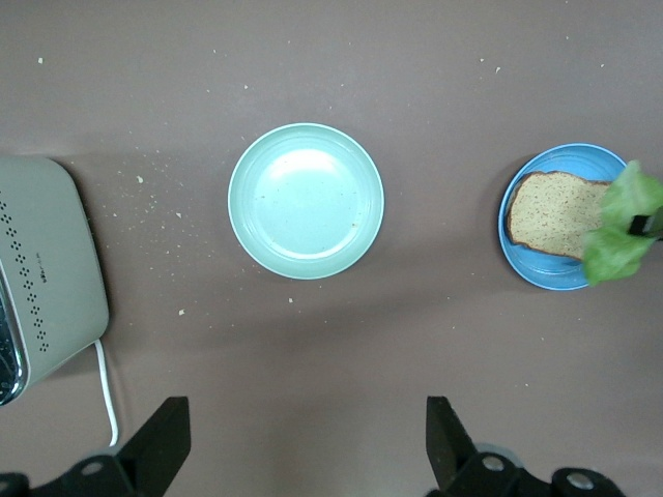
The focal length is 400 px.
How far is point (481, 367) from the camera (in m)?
0.591
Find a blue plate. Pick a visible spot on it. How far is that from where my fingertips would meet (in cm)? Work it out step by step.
Where the fingertips would meet: at (309, 404), depth ≈ 16.4 cm
Blue plate: at (305, 192), depth ≈ 52.6 cm
Forward = object depth - fingertip depth = 52.6 - 16.4 = 36.2 cm
Right of the fingertips ≈ -2.8 cm
Down from the fingertips ≈ -14.2 cm
Total distance = sqrt(forward^2 + right^2 + down^2) = sqrt(36.2^2 + (-2.8)^2 + (-14.2)^2) = 39.0 cm
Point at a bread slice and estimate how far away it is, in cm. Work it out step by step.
Position in the image: (555, 206)
Edge pixels: (546, 253), (564, 172)
Span in pixels = sqrt((564 - 546)^2 + (253 - 172)^2) = 83 px
True span ≈ 10.9 cm
Distance = focal length * true span / span in pixels = 400 * 10.9 / 83 = 52.5 cm
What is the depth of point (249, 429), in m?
0.588
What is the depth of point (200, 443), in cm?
58.7
